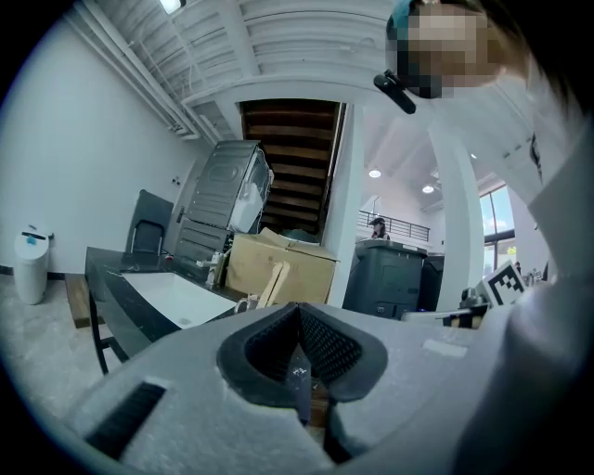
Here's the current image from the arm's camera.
So is the cardboard box at (x=310, y=276) further from the camera than 20 centimeters, would you say? Yes or no? yes
Camera-wise, the point at (x=290, y=150) or the dark bin at (x=390, y=279), which is closer? the dark bin at (x=390, y=279)
How far is the point at (x=177, y=188) from where the picture was taken, in cm? 208 centimeters
Which sits further from the lens, the point at (x=315, y=179) or the point at (x=267, y=237)? the point at (x=315, y=179)
distance from camera to the point at (x=270, y=179), in cm? 155 centimeters
